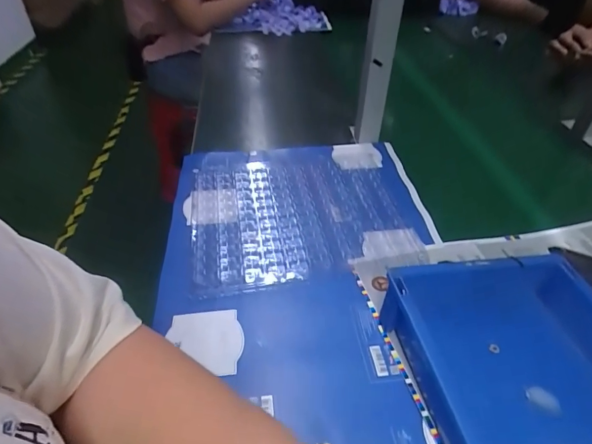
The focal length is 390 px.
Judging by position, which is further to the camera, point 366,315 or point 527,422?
point 366,315

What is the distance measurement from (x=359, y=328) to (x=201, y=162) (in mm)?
378

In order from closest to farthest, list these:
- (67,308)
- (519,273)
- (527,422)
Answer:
(67,308) < (527,422) < (519,273)

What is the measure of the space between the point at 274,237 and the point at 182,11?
113.8cm

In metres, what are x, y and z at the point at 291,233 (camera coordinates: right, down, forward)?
(-0.006, 0.016, 0.537)

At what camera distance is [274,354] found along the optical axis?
412 mm

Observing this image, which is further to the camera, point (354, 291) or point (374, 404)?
point (354, 291)

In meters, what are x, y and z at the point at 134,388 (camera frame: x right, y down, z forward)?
(-0.111, 0.115, 0.271)

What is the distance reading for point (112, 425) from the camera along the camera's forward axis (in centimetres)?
26.4

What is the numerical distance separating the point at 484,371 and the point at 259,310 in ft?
0.78

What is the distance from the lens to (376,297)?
0.46m

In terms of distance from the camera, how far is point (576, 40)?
975 millimetres

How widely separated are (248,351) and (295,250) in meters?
0.15

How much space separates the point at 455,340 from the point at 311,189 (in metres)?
0.30

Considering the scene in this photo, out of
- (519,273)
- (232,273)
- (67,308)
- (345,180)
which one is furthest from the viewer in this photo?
(345,180)

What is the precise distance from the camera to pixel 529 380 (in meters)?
0.38

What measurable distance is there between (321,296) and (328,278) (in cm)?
3.0

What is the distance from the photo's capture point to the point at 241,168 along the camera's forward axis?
0.65 meters

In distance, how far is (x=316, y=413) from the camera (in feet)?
1.21

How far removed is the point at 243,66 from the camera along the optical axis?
3.718 feet

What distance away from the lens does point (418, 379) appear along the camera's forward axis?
0.39 meters

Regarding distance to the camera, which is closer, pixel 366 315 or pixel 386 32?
pixel 366 315

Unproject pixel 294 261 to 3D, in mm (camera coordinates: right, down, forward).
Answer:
(-2, 50, 502)
